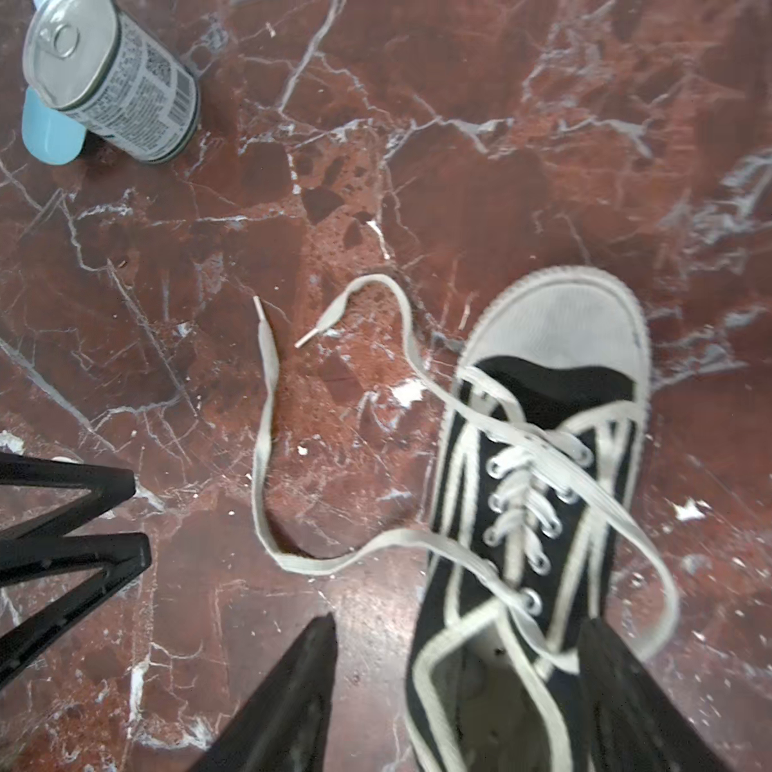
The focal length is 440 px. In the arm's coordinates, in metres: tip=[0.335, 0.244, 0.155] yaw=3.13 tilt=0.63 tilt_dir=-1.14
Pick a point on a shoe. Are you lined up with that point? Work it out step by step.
Shoe: at (546, 397)
Spot straight below the gripper: (506, 548)
Gap right in the picture ≈ 0.013 m
Gap up in the picture ≈ 0.056 m
Picture right, in the arm's axes = (cos(yaw), sin(yaw)) = (cos(3.13), sin(3.13)) = (-1.000, 0.012)
Picture up, in the arm's axes = (-sin(yaw), cos(yaw)) = (-0.012, -1.000)
Move = gap right × picture right + gap up × picture up = 0.013 × (-1.000, 0.012) + 0.056 × (-0.012, -1.000) = (-0.014, -0.056) m
Target = tip + move = (0.335, 0.244) + (-0.014, -0.056) = (0.321, 0.188) m
Distance to move = √((-0.014)² + (-0.056)²) = 0.058 m
Lined up (within 0.02 m)? 0.058 ≥ 0.02, so no
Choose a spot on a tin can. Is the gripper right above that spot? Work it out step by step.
Tin can: at (104, 73)
Spot straight below the gripper: (506, 548)
Gap right in the picture ≈ -0.235 m
Gap up in the picture ≈ 0.241 m
Picture right, in the arm's axes = (cos(yaw), sin(yaw)) = (cos(3.13), sin(3.13)) = (-1.000, 0.012)
Picture up, in the arm's axes = (-sin(yaw), cos(yaw)) = (-0.012, -1.000)
Move = gap right × picture right + gap up × picture up = -0.235 × (-1.000, 0.012) + 0.241 × (-0.012, -1.000) = (0.232, -0.244) m
Target = tip + move = (0.335, 0.244) + (0.232, -0.244) = (0.567, 0.000) m
Distance to move = √(0.232² + (-0.244)²) = 0.337 m
Lined up (within 0.02 m)? 0.337 ≥ 0.02, so no
